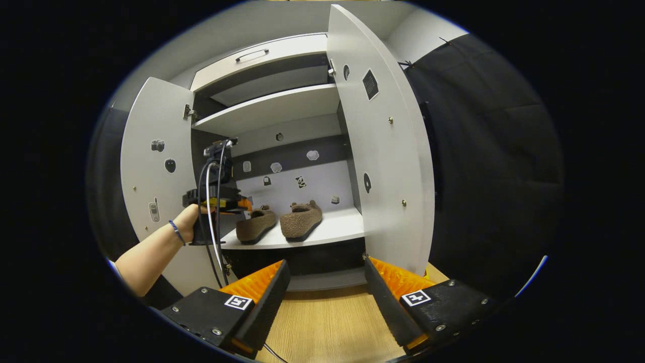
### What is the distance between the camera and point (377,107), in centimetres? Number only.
18.9

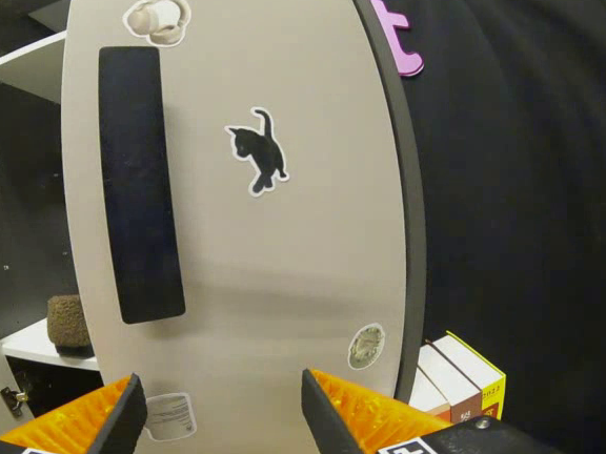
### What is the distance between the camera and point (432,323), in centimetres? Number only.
86.7

